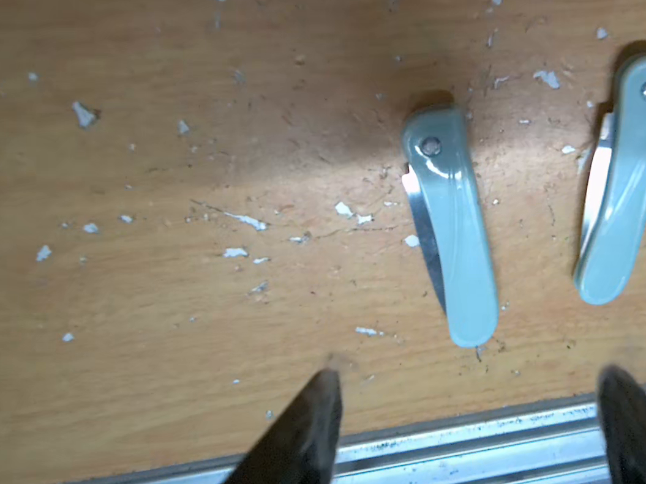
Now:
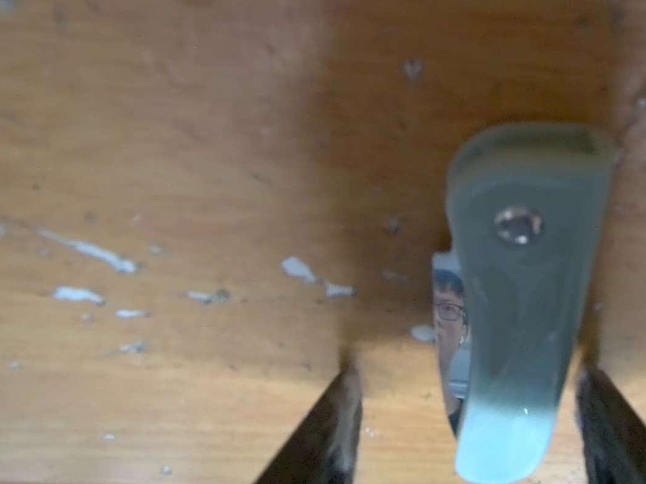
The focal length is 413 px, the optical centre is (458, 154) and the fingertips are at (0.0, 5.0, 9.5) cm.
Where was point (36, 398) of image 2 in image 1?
[198, 348]
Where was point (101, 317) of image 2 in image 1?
[245, 267]
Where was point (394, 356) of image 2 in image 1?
[399, 263]
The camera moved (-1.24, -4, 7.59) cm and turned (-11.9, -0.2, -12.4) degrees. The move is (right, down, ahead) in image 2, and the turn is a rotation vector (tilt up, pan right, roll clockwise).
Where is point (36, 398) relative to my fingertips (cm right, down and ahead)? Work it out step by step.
Same point in image 1: (198, 348)
Lens distortion: small
With the camera's turn undone = (198, 348) rotated by (11.9, 0.2, 12.4) degrees = (190, 197)
Shift in y = 197 - 398 = -201 px
Pixels from centre = 197 - 154 = 43 px
Depth = (focal length * move down - pixels from centre * move ahead) / shift = (413 * (-4) - 43 * 7.59) / (-201) = (-1652 - 326.37) / (-201) = -1978.37 / (-201) = 9.8 cm
Right of the camera ≈ -10.0 cm
Down from the camera ≈ 5.5 cm
From the fingertips = (right, down, depth) - fingertips = (-10.0, 5.5, 9.8) - (0.0, 5.0, 9.5) = (-10.0, 0.5, 0.3) cm
If I closed now, would that point be between the fingertips? no
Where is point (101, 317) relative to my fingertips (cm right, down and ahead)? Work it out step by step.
Same point in image 1: (245, 267)
Lens distortion: small
With the camera's turn undone = (245, 267) rotated by (11.9, 0.2, 12.4) degrees = (242, 133)
Shift in y = 133 - 317 = -184 px
Pixels from centre = 133 - 154 = -21 px
Depth = (focal length * move down - pixels from centre * move ahead) / shift = (413 * (-4) - (-21) * 7.59) / (-184) = (-1652 - (-159.39)) / (-184) = -1492.61 / (-184) = 8.1 cm
Right of the camera ≈ -7.0 cm
Down from the camera ≈ 3.0 cm
From the fingertips = (right, down, depth) - fingertips = (-7.0, 3.0, 8.1) - (0.0, 5.0, 9.5) = (-7.0, -2.0, -1.4) cm
If I closed now, would that point be between the fingertips? no
